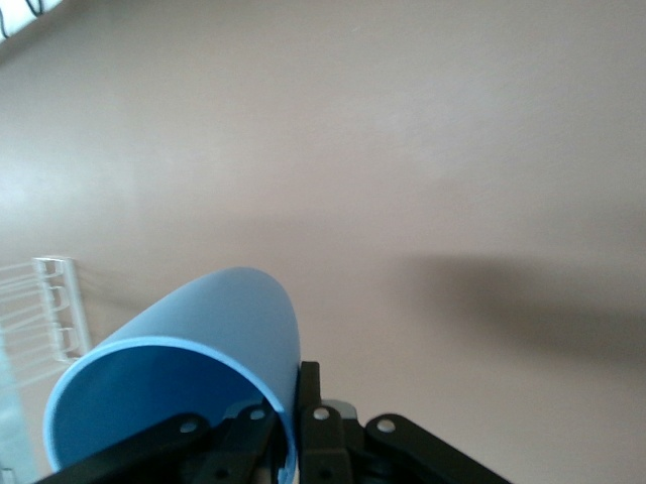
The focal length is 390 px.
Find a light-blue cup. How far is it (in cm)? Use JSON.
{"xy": [212, 350], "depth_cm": 10.7}
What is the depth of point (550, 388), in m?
0.312
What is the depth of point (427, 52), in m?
0.313
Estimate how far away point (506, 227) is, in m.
0.307
